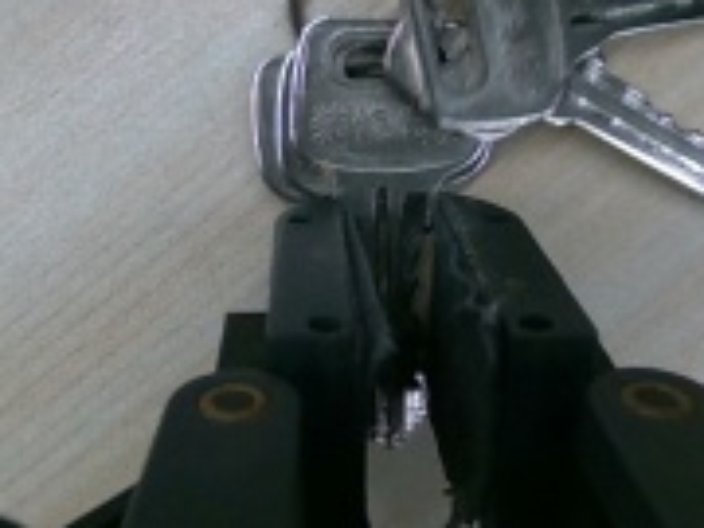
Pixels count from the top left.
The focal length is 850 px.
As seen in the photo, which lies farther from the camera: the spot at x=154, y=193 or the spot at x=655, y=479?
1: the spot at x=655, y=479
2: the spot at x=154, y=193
2
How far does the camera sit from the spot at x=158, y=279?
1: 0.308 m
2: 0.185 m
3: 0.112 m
3
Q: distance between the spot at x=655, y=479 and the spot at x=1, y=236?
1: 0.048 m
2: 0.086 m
2
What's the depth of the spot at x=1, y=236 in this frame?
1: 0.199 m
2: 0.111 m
2
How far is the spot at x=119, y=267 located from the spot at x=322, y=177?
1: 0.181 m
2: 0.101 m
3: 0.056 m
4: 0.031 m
4
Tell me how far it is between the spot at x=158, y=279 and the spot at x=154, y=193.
0.011 m
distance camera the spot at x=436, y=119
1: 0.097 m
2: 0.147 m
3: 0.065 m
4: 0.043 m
1
